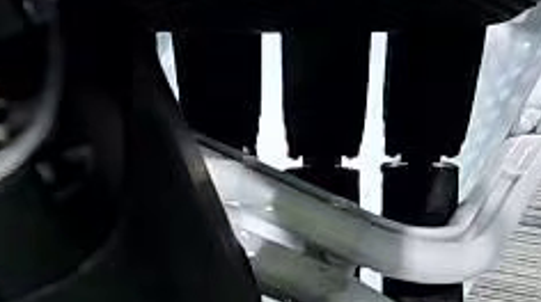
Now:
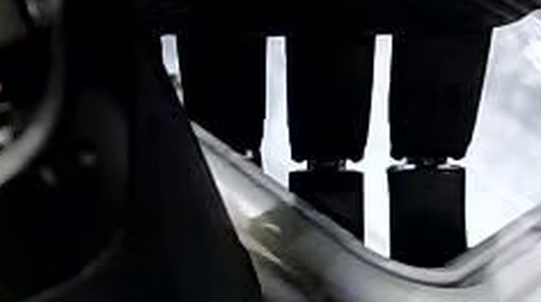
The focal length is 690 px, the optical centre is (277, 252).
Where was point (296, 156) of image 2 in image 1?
on the gripper
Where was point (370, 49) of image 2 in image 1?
on the gripper
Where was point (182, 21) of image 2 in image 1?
on the gripper
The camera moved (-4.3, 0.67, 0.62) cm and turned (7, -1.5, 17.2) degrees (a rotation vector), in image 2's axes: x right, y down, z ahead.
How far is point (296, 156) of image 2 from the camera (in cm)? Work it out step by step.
Same point in image 1: it moves with the camera, so can't triangulate
Estimated depth ~ 12.0 cm
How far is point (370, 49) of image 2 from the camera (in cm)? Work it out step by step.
Same point in image 1: it moves with the camera, so can't triangulate
Estimated depth ~ 10.3 cm
